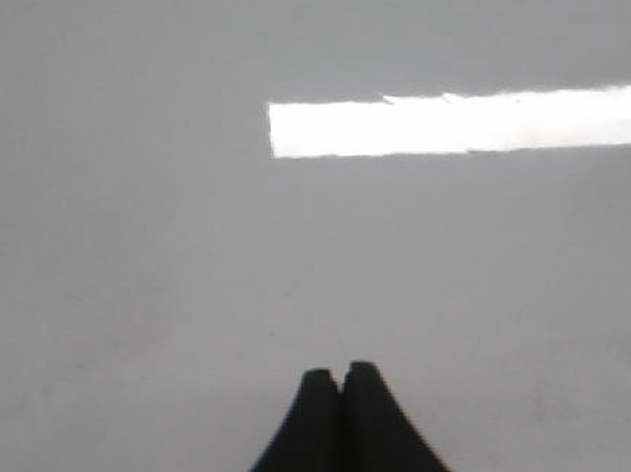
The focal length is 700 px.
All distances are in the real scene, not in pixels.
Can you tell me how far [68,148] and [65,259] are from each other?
0.158 feet

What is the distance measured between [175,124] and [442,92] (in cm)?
11.2

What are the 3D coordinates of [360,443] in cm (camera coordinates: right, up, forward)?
(0.6, -2.6, 8.9)

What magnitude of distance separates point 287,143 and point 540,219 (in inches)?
4.16

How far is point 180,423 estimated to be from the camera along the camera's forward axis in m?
0.260

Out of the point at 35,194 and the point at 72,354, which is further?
the point at 35,194

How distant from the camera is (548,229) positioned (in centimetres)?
26.8

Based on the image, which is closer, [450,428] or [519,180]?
[450,428]

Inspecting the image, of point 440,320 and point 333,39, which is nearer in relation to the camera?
point 440,320

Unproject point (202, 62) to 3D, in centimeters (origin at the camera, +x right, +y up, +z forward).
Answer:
(-4.9, 7.5, 30.5)

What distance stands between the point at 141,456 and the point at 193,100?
0.144 meters

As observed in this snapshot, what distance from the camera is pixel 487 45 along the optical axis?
0.965 feet

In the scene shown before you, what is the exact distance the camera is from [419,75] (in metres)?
0.293

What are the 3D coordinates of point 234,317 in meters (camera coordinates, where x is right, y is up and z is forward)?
(-0.031, -0.031, 0.270)

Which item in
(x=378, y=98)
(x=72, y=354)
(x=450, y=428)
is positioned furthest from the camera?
(x=378, y=98)

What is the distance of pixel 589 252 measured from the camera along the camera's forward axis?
263 millimetres

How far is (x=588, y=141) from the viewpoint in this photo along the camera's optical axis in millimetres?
277

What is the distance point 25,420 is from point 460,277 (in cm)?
16.9

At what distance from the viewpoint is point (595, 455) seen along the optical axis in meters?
0.243

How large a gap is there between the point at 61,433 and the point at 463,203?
17.3 cm

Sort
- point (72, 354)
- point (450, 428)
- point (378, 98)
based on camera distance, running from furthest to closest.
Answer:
point (378, 98) → point (72, 354) → point (450, 428)

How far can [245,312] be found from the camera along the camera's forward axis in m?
0.270

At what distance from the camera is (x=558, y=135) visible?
27.9 centimetres
